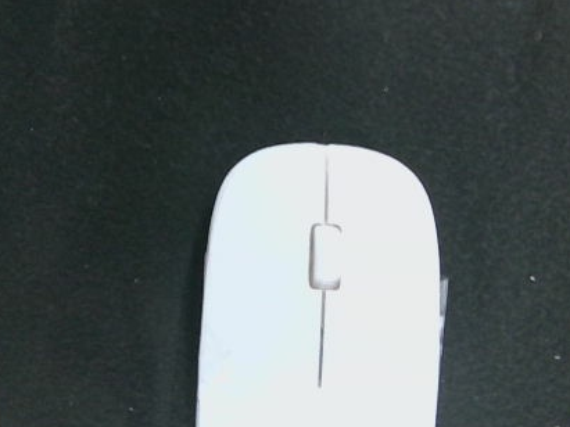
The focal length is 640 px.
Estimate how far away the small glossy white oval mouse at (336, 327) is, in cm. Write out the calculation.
Real span ≈ 5.8 cm
Edge pixels: (203, 324), (440, 331)
Span in the image = sqrt((440 - 203)^2 + (331 - 324)^2) = 237 px
Distance from the camera = focal length * real span / span in the image = 640 * 5.8 / 237 = 15.7 cm
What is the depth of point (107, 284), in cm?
17.2
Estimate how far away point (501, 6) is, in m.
0.168
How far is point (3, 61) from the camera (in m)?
0.167
